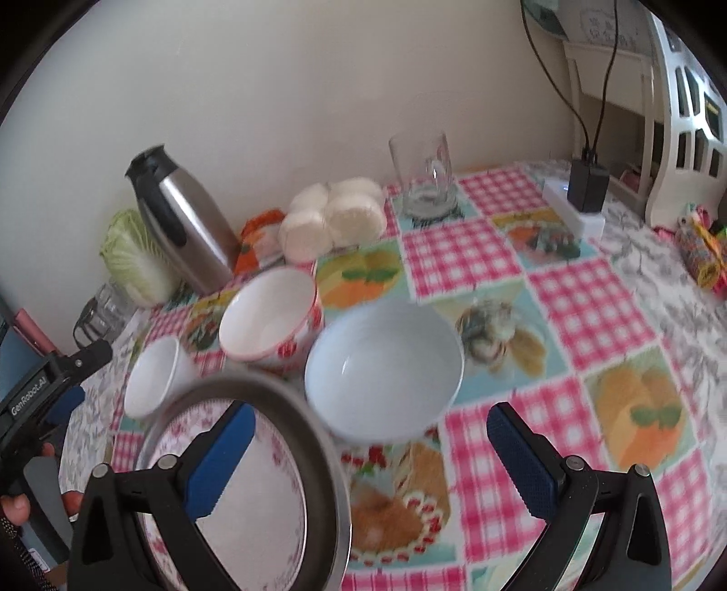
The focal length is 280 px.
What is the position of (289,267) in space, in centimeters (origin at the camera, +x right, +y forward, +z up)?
(-8.3, 28.4, 5.6)

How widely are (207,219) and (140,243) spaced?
0.540 feet

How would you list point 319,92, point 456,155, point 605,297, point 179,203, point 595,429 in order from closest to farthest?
point 595,429 → point 605,297 → point 179,203 → point 319,92 → point 456,155

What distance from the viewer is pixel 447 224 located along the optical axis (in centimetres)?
36.0

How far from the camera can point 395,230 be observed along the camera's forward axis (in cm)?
38.4

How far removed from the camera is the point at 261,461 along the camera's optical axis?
0.195 metres

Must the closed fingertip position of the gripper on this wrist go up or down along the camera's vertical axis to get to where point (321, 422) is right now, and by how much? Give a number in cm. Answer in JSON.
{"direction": "down", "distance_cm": 3.0}

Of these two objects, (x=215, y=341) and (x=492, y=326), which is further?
(x=215, y=341)

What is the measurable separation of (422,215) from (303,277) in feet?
0.718

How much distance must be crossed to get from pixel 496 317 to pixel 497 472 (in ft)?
0.472

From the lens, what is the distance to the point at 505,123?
0.407 metres

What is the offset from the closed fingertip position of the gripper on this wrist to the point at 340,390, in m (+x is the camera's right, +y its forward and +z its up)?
(-0.023, 0.086, -0.019)

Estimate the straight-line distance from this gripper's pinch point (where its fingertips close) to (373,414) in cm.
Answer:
7.9

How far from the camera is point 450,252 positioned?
318mm

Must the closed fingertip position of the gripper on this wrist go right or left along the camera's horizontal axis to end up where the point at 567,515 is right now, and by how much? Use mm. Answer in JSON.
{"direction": "right", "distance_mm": 48}

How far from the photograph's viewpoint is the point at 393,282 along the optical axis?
0.314 meters

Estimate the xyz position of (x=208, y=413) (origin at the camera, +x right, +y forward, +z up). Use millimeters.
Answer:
(-139, 206, -81)

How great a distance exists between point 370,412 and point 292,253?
25.6 cm

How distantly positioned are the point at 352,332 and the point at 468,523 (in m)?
0.177

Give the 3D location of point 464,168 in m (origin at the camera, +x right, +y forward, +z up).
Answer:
(0.195, 0.486, 0.309)

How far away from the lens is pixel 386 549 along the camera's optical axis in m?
0.153

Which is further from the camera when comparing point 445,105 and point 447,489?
point 445,105

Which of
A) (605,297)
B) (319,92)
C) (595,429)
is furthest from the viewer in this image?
(319,92)

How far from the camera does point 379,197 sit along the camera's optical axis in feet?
1.190

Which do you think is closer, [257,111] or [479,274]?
[479,274]

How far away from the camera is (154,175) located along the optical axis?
11.02 inches

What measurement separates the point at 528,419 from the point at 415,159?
322 mm
